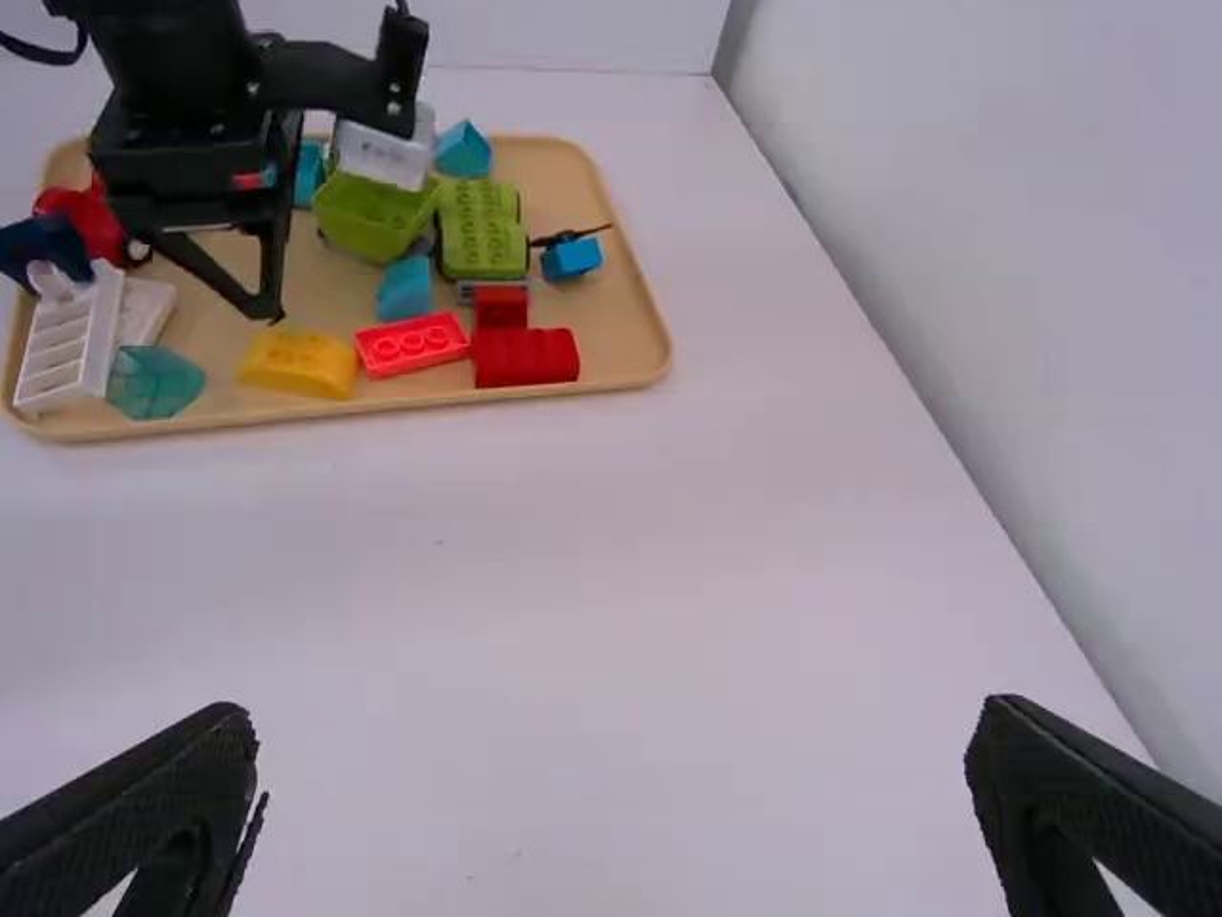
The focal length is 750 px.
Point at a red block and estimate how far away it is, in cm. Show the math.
Pixel: (526, 360)
Edges: (474, 359), (577, 353)
Size in the image = sqrt((577 - 474)**2 + (359 - 353)**2) = 103 px
Physical size ~ 6.3 cm
Depth = focal length * physical size / size in the image = 750 * 6.3 / 103 = 45.9 cm
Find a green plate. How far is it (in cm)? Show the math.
Pixel: (480, 230)
Edges: (438, 228), (524, 228)
Size in the image = 524 - 438 = 86 px
Physical size ~ 5.8 cm
Depth = focal length * physical size / size in the image = 750 * 5.8 / 86 = 50.6 cm
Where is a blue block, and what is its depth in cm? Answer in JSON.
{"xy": [571, 256], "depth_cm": 50.2}
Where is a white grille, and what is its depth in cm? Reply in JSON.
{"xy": [71, 348], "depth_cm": 39.3}
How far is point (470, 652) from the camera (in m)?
0.37
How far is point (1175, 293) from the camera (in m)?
0.39
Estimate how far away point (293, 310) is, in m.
0.47
